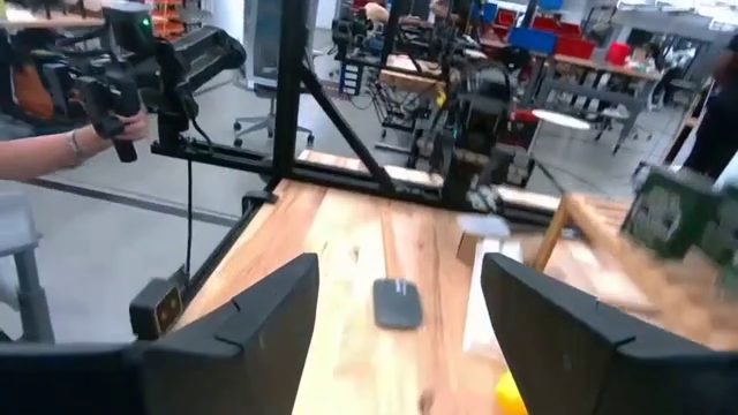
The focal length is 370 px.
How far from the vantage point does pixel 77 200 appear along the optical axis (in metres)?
1.862

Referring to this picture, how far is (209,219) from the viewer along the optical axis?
1.880m

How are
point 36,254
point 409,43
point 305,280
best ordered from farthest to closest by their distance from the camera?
point 409,43, point 36,254, point 305,280

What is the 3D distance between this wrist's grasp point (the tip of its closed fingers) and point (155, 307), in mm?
347

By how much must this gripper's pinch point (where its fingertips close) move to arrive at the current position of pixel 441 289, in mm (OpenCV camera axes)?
(97, 103, 436)

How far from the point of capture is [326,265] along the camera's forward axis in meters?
0.550

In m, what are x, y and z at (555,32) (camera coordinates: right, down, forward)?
(1.808, -1.673, 3.566)

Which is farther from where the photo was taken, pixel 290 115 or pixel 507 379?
pixel 290 115

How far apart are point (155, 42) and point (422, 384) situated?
2.275 feet

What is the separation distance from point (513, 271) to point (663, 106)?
17.788 ft

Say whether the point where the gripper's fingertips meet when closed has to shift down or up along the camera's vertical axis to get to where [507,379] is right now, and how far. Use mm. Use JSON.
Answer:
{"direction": "down", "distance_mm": 158}

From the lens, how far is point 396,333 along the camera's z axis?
17.98 inches

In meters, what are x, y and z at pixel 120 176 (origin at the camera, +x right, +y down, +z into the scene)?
(-1.423, -0.170, 2.134)

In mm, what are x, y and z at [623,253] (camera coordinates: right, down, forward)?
(263, 48, 380)

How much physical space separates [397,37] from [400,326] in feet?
7.726

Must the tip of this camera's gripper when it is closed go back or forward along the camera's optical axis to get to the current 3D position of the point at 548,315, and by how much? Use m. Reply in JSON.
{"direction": "back", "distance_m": 0.035}

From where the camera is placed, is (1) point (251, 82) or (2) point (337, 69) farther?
(1) point (251, 82)

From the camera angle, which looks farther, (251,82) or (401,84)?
(251,82)

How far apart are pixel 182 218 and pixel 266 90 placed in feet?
4.323

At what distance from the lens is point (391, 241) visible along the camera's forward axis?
0.635 m

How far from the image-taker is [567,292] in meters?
0.078

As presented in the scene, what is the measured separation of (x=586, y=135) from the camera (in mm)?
4655

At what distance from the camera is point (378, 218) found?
2.295 feet

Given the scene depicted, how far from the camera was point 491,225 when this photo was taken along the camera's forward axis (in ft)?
2.019

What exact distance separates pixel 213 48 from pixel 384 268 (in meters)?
0.641

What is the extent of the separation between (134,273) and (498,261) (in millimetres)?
1721

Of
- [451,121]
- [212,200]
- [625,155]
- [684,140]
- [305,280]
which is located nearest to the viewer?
[305,280]
